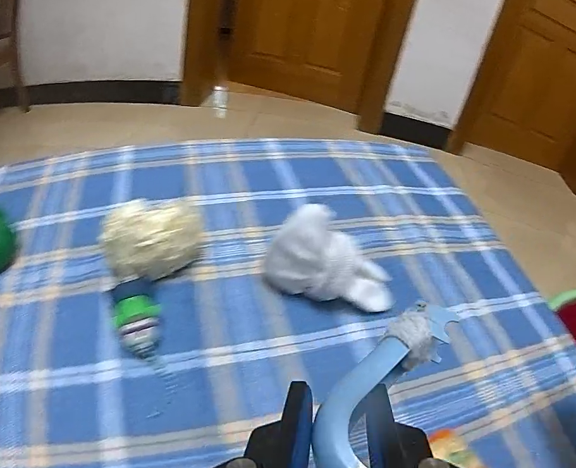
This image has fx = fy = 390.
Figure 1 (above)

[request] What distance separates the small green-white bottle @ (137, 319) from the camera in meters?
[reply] 0.207 m
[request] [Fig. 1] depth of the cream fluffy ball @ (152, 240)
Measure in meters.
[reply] 0.228 m
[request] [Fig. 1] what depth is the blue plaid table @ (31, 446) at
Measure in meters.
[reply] 0.154 m
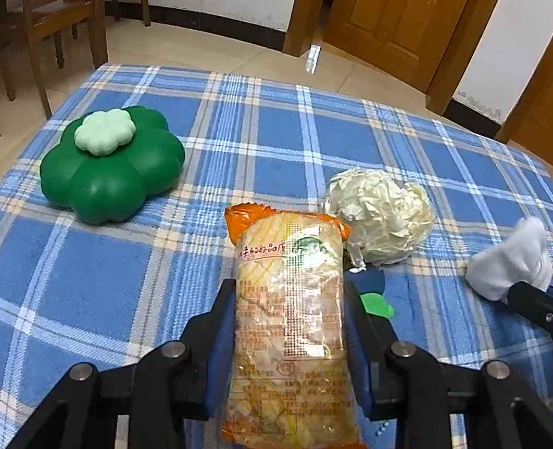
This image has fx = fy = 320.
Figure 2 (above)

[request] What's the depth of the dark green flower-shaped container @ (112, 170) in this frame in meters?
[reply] 0.161 m
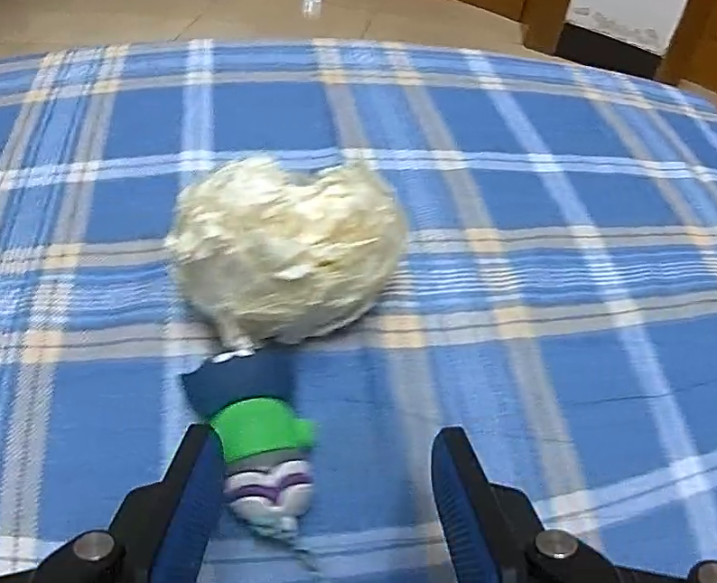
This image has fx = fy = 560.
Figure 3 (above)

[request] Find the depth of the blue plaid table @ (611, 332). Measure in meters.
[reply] 0.183 m
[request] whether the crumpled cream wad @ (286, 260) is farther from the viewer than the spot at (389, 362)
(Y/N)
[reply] N
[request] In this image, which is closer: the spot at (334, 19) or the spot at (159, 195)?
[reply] the spot at (159, 195)
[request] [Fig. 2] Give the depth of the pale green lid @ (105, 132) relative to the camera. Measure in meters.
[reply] 0.162 m
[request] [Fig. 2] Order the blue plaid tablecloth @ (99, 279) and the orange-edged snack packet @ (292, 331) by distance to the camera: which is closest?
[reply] the orange-edged snack packet
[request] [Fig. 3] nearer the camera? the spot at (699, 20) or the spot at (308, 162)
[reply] the spot at (308, 162)
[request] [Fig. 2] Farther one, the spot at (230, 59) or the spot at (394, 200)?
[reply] the spot at (230, 59)
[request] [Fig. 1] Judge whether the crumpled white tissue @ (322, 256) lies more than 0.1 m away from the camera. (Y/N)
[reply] Y
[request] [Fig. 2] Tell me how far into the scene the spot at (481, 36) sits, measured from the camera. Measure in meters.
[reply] 1.151 m
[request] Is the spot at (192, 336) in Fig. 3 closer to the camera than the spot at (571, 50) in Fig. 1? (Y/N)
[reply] Y
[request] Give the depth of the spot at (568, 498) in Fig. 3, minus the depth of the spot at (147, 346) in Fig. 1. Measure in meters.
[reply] -0.060 m
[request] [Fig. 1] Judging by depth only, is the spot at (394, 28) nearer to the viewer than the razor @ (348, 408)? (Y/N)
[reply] N
